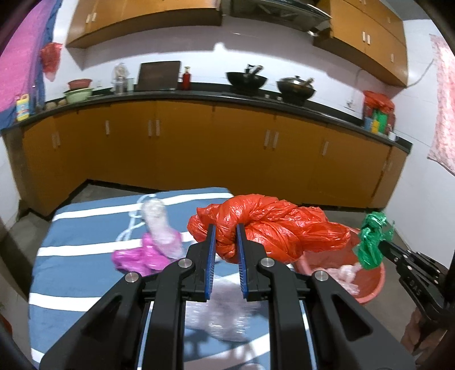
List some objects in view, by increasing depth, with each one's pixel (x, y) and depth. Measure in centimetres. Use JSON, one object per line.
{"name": "clear plastic bag", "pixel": [226, 316], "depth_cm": 21.3}
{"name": "purple plastic bag", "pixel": [145, 260], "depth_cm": 23.9}
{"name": "clear plastic bag", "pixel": [167, 240], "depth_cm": 26.2}
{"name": "black wok", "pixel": [240, 80], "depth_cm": 106.8}
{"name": "black wok", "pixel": [293, 91], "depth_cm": 110.3}
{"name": "red bottle", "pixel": [186, 76], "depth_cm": 128.6}
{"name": "dark cutting board", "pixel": [156, 76], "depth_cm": 128.8}

